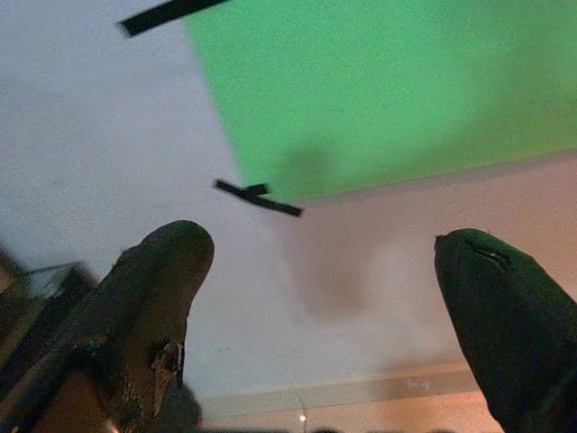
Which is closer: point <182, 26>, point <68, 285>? point <182, 26>
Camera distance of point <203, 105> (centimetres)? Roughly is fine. 42
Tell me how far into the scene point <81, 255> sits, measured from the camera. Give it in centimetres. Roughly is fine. 60
